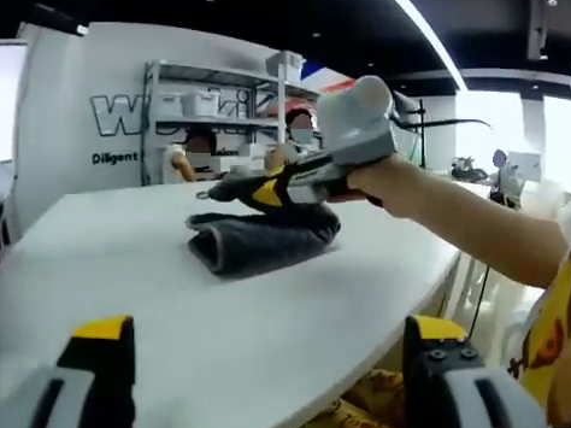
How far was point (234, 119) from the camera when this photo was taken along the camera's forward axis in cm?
268.0

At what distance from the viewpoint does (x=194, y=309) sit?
21.5 centimetres

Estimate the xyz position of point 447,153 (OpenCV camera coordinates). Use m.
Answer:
(4.055, -1.463, 5.269)

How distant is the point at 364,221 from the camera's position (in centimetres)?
54.3

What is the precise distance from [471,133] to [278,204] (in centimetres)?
668.9

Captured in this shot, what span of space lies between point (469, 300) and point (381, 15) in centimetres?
393.7

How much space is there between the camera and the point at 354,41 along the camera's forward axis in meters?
3.780

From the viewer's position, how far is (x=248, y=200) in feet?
1.121

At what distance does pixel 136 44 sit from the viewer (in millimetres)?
2217

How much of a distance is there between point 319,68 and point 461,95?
384.6 centimetres

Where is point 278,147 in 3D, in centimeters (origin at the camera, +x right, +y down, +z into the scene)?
(-5.7, -57.1, 214.2)

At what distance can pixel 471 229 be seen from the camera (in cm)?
21.1

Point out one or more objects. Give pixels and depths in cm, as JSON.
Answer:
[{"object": "gray towel", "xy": [262, 238], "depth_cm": 30.8}, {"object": "white table", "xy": [143, 300], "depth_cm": 21.6}]

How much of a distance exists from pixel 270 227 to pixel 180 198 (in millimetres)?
567

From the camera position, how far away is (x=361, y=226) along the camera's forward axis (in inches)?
20.05

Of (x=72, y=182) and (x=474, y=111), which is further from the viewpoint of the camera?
(x=474, y=111)

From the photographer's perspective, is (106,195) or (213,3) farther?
(213,3)

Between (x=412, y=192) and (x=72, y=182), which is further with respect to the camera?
(x=72, y=182)
